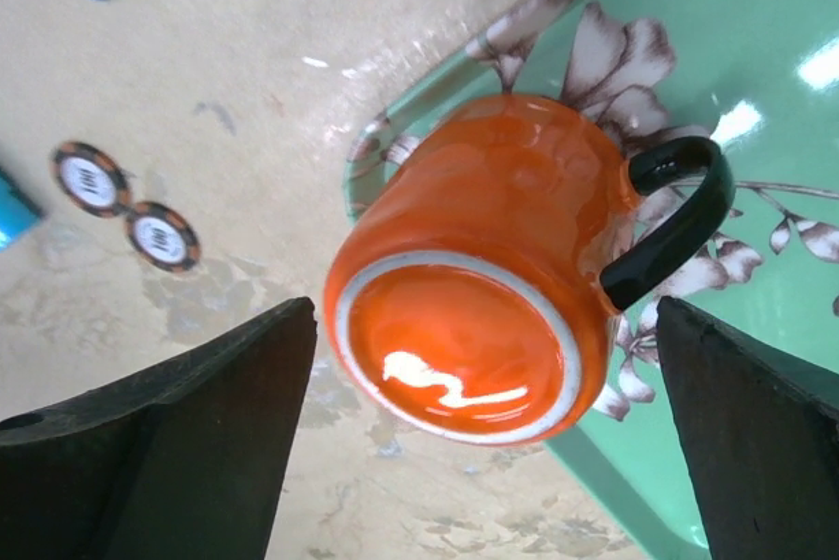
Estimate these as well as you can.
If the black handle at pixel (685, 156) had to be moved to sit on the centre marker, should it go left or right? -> left
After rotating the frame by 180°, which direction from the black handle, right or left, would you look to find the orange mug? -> right
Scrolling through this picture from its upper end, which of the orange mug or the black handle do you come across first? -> the black handle
